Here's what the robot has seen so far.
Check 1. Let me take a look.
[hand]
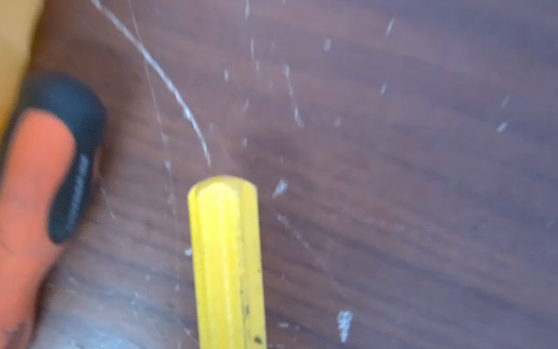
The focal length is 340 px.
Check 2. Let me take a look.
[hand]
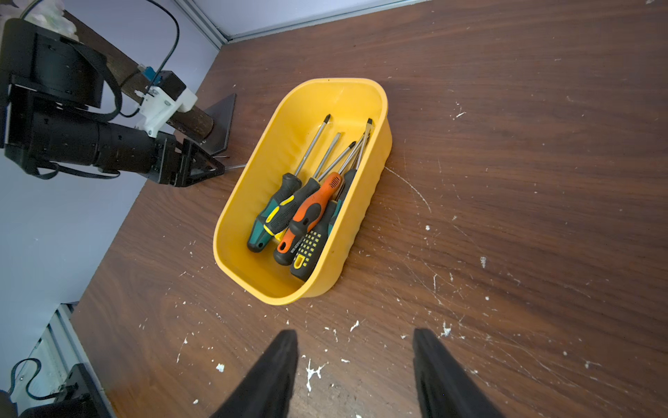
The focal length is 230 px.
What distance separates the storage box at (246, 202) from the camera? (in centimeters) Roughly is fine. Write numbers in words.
thirty-one centimetres
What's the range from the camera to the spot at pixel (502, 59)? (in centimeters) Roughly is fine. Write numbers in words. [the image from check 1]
thirteen centimetres
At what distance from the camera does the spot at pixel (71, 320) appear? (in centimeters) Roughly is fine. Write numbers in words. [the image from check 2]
fifty-one centimetres
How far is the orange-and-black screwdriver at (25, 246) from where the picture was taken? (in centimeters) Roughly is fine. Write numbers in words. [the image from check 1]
eight centimetres
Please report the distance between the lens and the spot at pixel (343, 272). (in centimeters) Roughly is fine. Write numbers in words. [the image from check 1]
twelve centimetres
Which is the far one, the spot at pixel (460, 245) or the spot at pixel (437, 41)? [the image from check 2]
the spot at pixel (437, 41)
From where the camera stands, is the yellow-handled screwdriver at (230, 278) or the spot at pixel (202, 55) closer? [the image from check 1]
the yellow-handled screwdriver at (230, 278)
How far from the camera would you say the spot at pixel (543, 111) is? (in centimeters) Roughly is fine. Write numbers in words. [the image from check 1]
thirteen centimetres
